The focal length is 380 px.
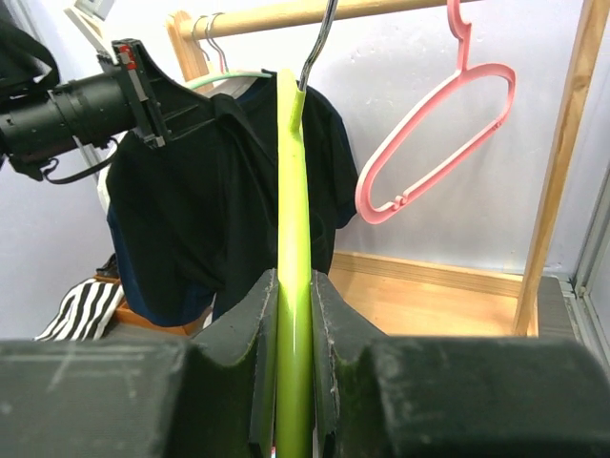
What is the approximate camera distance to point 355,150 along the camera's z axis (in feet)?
2.604

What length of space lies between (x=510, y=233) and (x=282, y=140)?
773mm

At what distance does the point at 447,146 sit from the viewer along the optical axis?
727 millimetres

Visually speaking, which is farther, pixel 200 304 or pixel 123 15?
pixel 123 15

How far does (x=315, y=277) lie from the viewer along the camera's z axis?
133 mm

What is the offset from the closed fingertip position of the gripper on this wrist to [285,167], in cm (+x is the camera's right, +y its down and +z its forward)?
(-0.4, -4.5, 0.5)

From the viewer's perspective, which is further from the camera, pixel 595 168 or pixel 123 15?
pixel 123 15

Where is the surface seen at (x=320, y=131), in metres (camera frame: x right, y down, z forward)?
(0.037, -0.183, 0.671)

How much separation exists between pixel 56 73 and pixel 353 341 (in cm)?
38.2

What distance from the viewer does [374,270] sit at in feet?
2.817

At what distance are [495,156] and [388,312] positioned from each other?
36.7 cm

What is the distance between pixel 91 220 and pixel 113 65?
83.9cm

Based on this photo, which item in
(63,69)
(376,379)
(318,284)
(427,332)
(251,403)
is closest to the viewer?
(376,379)

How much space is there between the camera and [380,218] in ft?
1.299

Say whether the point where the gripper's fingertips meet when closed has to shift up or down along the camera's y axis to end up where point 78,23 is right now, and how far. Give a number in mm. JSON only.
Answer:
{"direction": "up", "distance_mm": 193}

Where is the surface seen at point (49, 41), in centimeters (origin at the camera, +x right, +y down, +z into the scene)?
(-59.2, -45.2, 87.4)

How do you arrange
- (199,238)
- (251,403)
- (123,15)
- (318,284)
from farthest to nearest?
1. (123,15)
2. (199,238)
3. (318,284)
4. (251,403)

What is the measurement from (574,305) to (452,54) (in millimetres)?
537

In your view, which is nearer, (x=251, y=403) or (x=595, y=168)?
(x=251, y=403)

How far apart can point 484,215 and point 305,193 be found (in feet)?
2.433

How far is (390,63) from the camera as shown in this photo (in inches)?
26.56

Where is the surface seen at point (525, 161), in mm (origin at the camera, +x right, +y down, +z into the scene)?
(423, -134, 695)

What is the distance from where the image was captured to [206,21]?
0.531m

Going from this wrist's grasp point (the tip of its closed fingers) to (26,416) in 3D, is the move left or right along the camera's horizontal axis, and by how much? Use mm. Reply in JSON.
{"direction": "left", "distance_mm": 20}

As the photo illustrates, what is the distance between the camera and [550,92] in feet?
2.029

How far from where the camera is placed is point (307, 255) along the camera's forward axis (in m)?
0.135

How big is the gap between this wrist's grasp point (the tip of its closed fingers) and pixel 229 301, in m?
0.472
